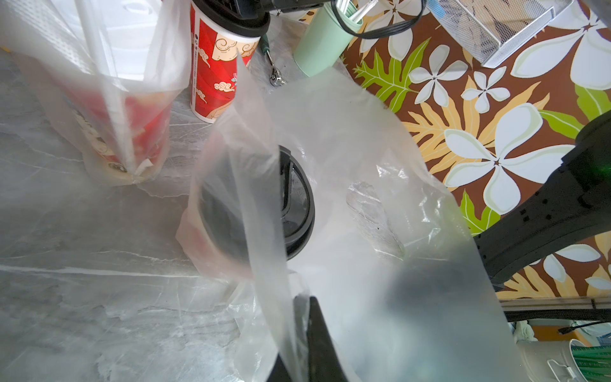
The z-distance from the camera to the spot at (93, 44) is 10.5 centimeters.
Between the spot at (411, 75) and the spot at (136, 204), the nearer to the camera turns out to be the spot at (136, 204).
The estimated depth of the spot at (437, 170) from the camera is 67.9 centimeters.
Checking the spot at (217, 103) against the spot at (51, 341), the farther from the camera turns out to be the spot at (217, 103).
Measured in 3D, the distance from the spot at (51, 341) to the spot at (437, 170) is 83.0 centimeters.
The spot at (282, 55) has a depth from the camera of 55.2 centimeters.
